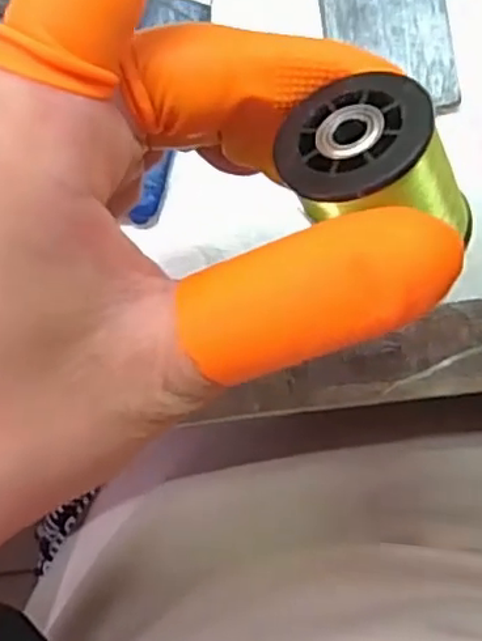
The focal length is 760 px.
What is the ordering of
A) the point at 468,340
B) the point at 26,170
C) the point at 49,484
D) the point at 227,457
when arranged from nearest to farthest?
the point at 26,170 < the point at 49,484 < the point at 468,340 < the point at 227,457

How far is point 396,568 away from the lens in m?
0.231

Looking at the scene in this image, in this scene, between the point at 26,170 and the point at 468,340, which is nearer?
the point at 26,170

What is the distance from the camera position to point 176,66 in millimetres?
126

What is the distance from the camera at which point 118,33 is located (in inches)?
4.36

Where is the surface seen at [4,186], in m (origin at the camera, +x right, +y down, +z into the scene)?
(-0.035, -0.020, 0.109)

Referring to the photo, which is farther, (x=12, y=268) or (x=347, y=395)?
(x=347, y=395)

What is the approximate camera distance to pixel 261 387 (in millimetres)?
235

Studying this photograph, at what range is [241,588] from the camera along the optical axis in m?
0.237

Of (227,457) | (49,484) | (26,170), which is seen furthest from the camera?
(227,457)

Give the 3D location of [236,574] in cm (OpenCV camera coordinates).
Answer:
(-0.2, 7.7, 24.1)

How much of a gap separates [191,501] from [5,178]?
0.185 m

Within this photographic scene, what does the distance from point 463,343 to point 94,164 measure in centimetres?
14.8

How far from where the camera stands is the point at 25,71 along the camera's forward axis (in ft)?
0.343

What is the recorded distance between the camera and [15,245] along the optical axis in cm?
11.2

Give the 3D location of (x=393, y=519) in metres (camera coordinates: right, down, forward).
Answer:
(0.047, 0.061, 0.244)

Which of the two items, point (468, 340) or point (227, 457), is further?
point (227, 457)

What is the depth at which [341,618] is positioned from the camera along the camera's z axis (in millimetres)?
223

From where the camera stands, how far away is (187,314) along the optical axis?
0.402ft

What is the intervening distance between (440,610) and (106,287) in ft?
0.492

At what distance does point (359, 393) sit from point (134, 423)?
118 millimetres

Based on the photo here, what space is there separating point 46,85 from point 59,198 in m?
0.017

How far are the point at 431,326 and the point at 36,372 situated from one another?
0.464 feet
